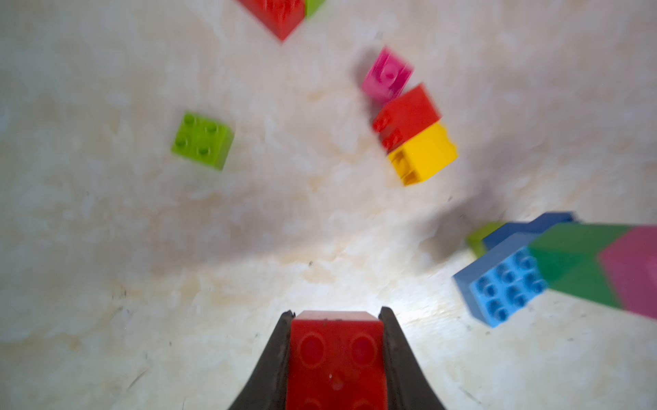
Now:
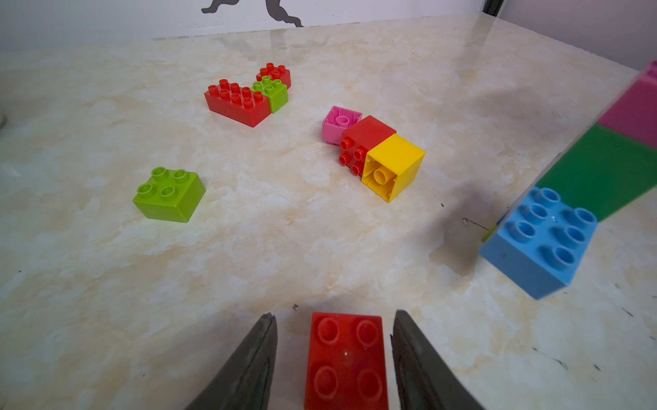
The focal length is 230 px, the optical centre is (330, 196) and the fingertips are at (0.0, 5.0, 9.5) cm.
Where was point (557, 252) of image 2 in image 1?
[499, 311]
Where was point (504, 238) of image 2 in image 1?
[471, 289]
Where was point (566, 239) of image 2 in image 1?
[513, 302]
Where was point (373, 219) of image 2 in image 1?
[386, 200]
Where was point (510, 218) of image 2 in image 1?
[485, 275]
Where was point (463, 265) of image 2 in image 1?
[441, 255]
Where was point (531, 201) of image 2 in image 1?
[511, 263]
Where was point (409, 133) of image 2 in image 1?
[456, 96]
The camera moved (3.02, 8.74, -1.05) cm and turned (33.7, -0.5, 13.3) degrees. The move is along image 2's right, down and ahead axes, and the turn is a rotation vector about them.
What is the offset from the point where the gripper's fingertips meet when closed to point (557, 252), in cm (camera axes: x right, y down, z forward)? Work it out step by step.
In image 1: (499, 311)
Lens distortion: small
Without the rotation = (499, 311) rotated by (-33.7, 0.5, -13.3) degrees = (674, 499)
Parallax in y = 499 - 252 = 247 px
Pixels from centre = 499 - 196 = 303 px
Depth = (focal length * move down - pixels from centre * move ahead) / parallax = (230 * 8.74 - 303 * (-1.05)) / 247 = (2010.2 - (-318.15)) / 247 = 2328.35 / 247 = 9.4 cm
Right of the camera = (x - centre x) * depth / focal length = (557 - 330) * 9.4 / 230 = 9.3 cm
Down from the camera = (y - centre y) * depth / focal length = (252 - 196) * 9.4 / 230 = 2.3 cm
From the fingertips = (right, down, depth) - fingertips = (9.3, 2.3, 9.4) - (0.0, 5.0, 9.5) = (9.3, -2.7, -0.1) cm
Between the fingers? no
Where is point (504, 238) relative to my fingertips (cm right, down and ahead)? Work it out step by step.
In image 1: (471, 289)
Lens distortion: small
Without the rotation = (471, 289) rotated by (-33.7, 0.5, -13.3) degrees = (600, 460)
Parallax in y = 460 - 238 = 222 px
Pixels from centre = 460 - 196 = 264 px
Depth = (focal length * move down - pixels from centre * move ahead) / parallax = (230 * 8.74 - 264 * (-1.05)) / 222 = (2010.2 - (-277.2)) / 222 = 2287.4 / 222 = 10.3 cm
Right of the camera = (x - centre x) * depth / focal length = (504 - 330) * 10.3 / 230 = 7.8 cm
Down from the camera = (y - centre y) * depth / focal length = (238 - 196) * 10.3 / 230 = 1.9 cm
From the fingertips = (right, down, depth) - fingertips = (7.8, 1.9, 10.3) - (0.0, 5.0, 9.5) = (7.8, -3.1, 0.8) cm
Between the fingers? no
